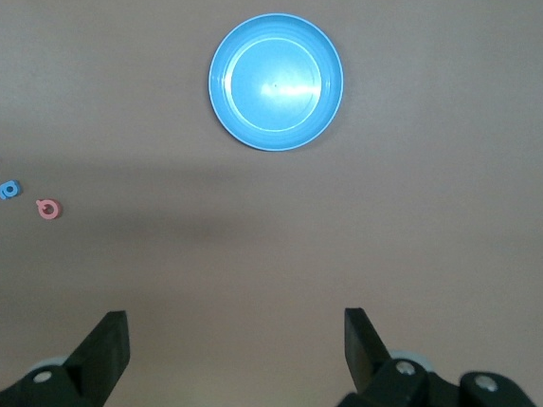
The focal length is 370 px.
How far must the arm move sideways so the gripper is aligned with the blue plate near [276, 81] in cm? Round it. right by 4
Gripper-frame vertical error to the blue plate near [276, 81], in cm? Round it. up by 16
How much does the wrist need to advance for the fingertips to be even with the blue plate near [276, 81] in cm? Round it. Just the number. 41
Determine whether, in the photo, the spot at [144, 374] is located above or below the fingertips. below
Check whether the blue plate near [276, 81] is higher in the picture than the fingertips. yes
